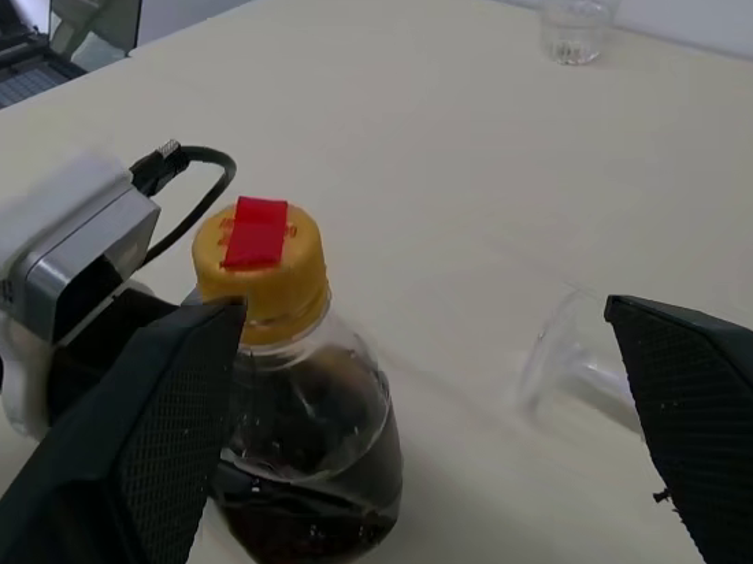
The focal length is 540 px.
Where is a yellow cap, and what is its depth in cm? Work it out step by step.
Position in the image: (285, 295)
Edges: (199, 285), (324, 262)
Size in pixels = √((324 - 199)² + (285 - 262)²) = 127 px
Physical size ≈ 3.0 cm
Depth = focal length × physical size / size in pixels = 540 × 3.0 / 127 = 12.8 cm
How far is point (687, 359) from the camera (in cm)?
7.9
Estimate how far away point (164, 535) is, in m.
0.067
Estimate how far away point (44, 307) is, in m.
0.142
